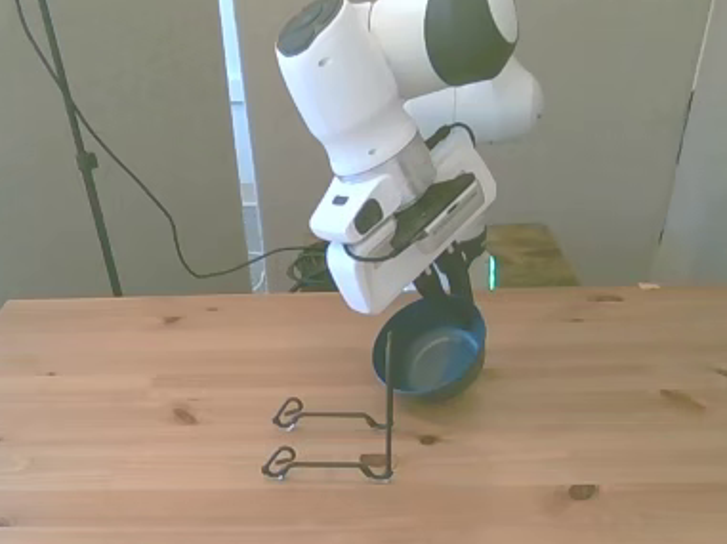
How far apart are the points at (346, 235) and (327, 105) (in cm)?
11.0
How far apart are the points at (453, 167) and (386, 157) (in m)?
0.098
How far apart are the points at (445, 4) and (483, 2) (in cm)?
3.1
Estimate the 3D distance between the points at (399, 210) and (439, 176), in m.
0.061
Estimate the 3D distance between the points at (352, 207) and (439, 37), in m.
0.159
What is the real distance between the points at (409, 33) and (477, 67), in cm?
6.6
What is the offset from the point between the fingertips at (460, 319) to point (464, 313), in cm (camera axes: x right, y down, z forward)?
0.2, -0.6, -1.5
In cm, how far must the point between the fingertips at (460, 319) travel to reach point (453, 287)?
4.7
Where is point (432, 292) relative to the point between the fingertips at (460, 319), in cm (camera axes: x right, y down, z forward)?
-3.5, -2.6, -3.2
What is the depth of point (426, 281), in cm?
75.9
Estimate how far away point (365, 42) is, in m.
0.625
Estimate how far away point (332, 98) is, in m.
0.626
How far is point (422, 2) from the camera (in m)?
0.637
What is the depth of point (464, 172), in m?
0.745
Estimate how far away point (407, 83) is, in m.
0.682
